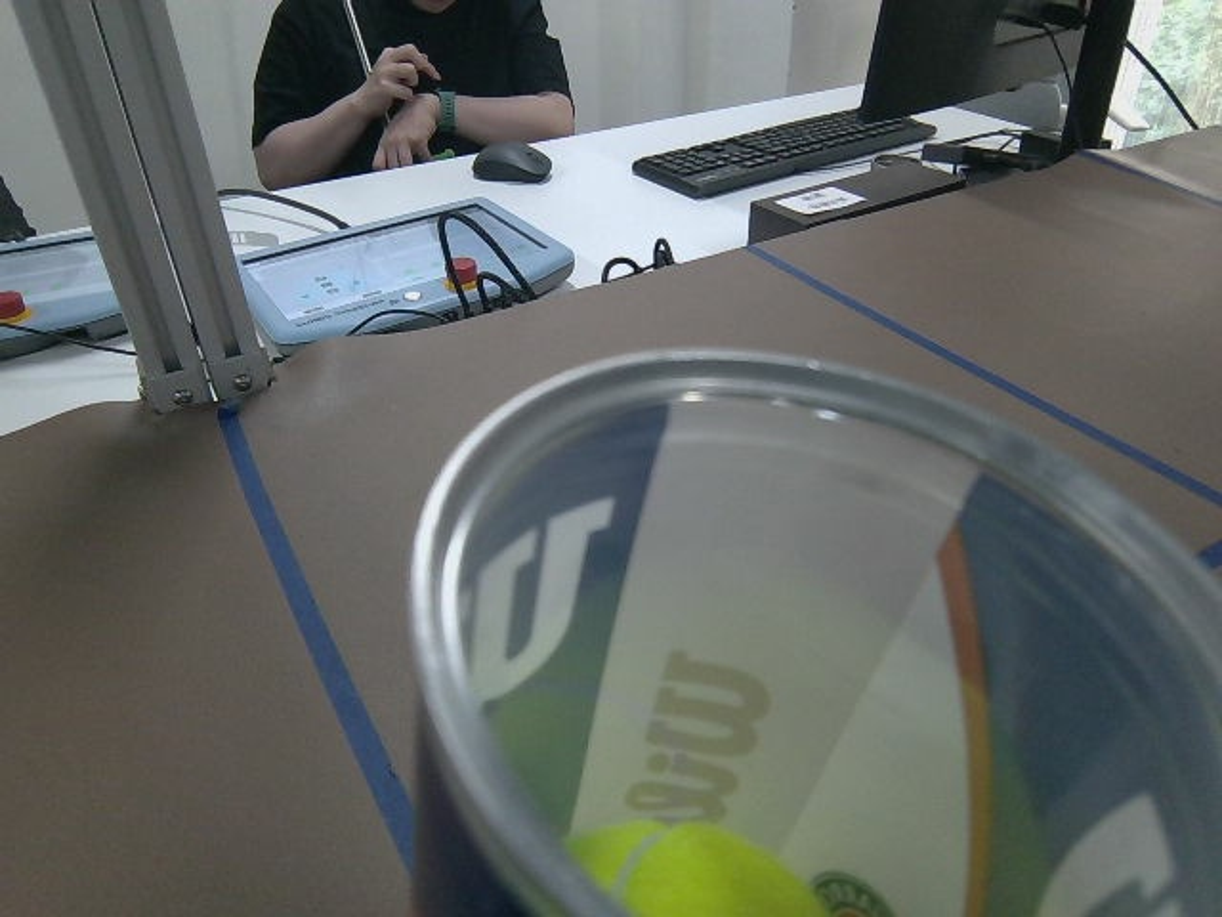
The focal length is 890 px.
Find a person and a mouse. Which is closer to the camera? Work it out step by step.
Person: at (411, 75), depth ~ 133.7 cm
Mouse: at (512, 165), depth ~ 114.9 cm
Depths: 114.9 < 133.7
Answer: mouse
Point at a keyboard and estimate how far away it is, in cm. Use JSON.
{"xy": [795, 148], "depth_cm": 119.5}
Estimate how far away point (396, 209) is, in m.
1.067
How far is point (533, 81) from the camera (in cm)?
151.9
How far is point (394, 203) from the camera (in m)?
1.085
